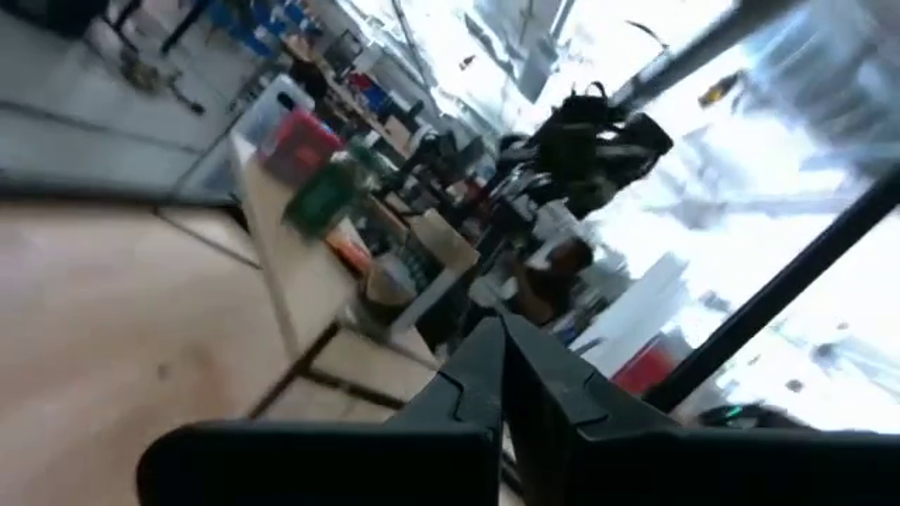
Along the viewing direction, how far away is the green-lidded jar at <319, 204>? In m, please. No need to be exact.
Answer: 0.43 metres
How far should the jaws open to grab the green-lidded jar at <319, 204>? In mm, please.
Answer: 46 millimetres
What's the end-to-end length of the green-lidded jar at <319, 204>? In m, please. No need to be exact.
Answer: 0.10 metres
